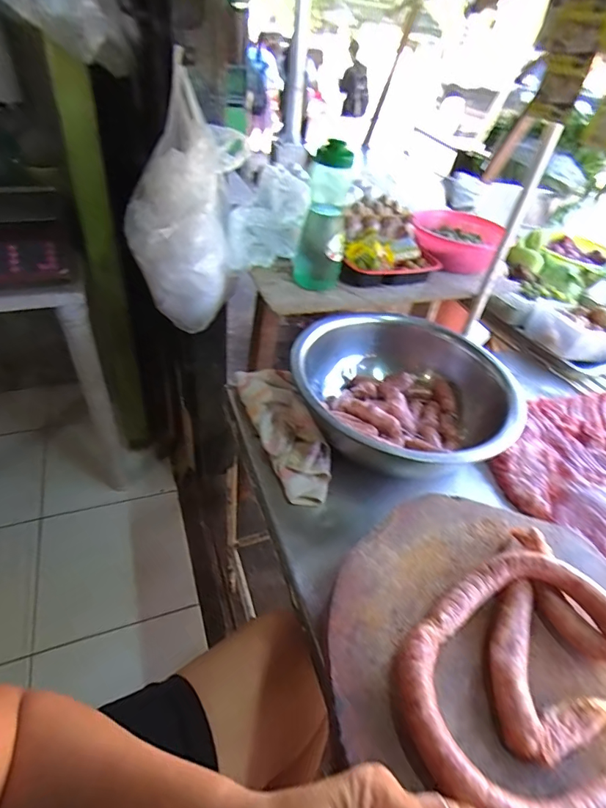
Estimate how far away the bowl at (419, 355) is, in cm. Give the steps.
Endpoints: (291, 349), (520, 437)
Actual size ≈ 41.9 cm
Size in the image = √((520 - 291)² + (437 - 349)²) = 245 px
Focal length ≈ 440 px
Depth = focal length × actual size / size in the image = 440 × 41.9 / 245 = 75.2 cm
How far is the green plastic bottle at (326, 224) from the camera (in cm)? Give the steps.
Endpoints: (338, 139), (312, 291)
Actual size ≈ 28.5 cm
Size in the image = √((338 - 312)² + (291 - 139)²) = 154 px
Depth = focal length × actual size / size in the image = 440 × 28.5 / 154 = 81.4 cm
